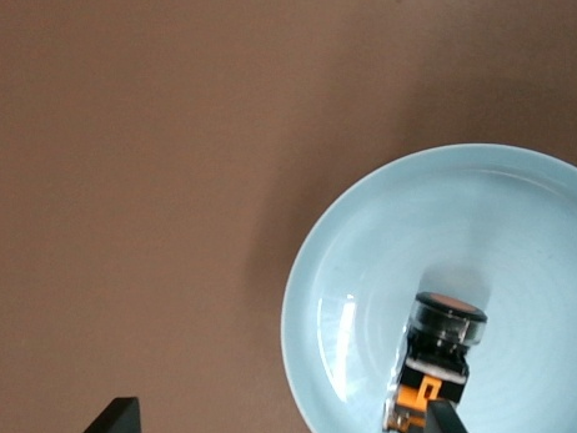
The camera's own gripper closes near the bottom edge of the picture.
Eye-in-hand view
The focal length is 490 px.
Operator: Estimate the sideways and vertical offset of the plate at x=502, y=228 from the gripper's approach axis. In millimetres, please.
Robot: Move the gripper 102 millimetres right and 63 millimetres up.
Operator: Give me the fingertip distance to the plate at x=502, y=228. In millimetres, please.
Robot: Around 143 millimetres to the plate.
